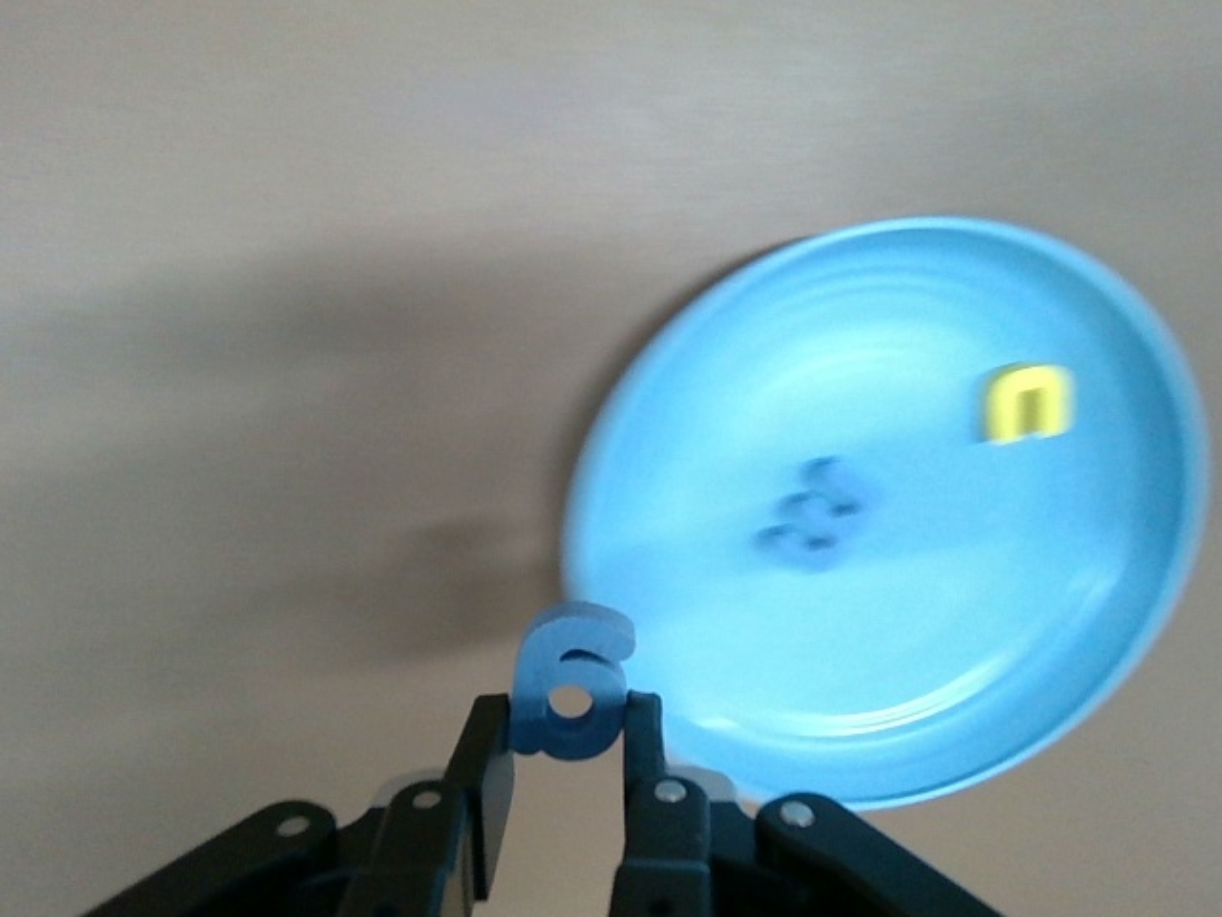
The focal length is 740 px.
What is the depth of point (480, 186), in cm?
21.1
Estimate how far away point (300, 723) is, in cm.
25.8
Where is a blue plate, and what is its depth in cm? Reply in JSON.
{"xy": [1066, 721], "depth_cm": 24.9}
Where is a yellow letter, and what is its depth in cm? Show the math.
Pixel: (1028, 404)
Edge pixels: (982, 403), (1072, 403)
Span in pixels = 1072 - 982 = 90 px
Real span ≈ 2.8 cm
Depth = focal length · real span / span in pixels = 740 · 2.8 / 90 = 23.0 cm
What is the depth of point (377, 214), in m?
0.211
